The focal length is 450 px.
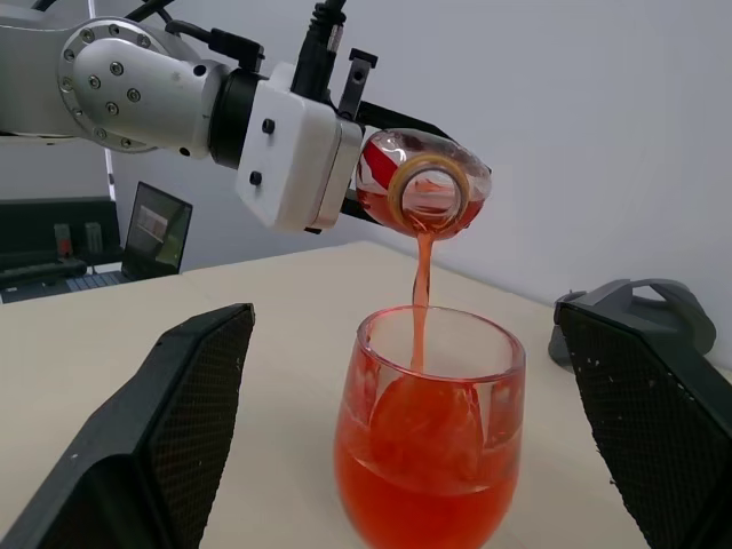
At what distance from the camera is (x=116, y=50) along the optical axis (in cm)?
20.3

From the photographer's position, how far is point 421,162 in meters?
0.19

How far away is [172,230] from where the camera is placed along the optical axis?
90.9 cm

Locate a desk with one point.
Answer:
(275, 332)

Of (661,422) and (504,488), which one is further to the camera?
(504,488)

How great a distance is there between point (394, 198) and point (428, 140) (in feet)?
0.10

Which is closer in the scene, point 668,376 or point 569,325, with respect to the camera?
point 668,376

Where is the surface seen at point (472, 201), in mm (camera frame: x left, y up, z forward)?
(-49, 32, 196)

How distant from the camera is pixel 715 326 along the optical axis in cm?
54.0

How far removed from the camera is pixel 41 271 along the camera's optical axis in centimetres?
91.4

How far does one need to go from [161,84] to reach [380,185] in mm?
115

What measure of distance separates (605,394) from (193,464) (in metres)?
0.07

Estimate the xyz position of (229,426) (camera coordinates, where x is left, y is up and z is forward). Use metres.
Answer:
(0.024, -0.027, 0.081)

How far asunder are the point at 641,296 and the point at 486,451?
0.51m

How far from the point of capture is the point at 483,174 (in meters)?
0.20

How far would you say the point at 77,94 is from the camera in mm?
208

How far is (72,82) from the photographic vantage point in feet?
0.68

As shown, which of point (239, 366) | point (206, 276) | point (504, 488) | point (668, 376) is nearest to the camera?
point (668, 376)
